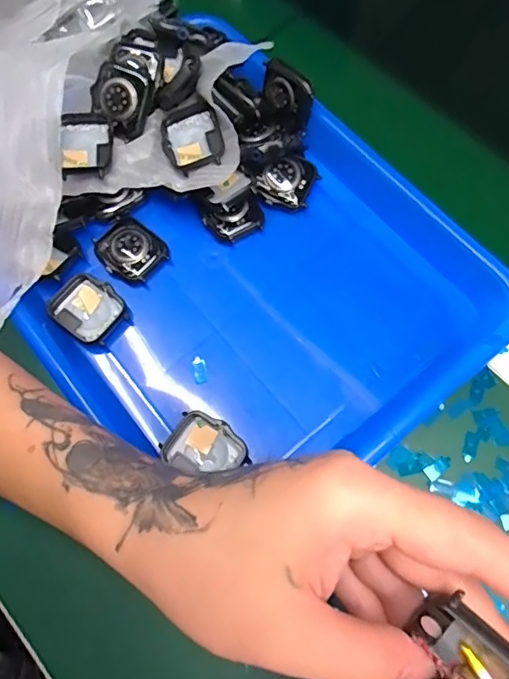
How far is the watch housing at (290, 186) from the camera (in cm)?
34.5
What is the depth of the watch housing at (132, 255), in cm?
33.8
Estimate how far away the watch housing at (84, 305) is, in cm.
32.4
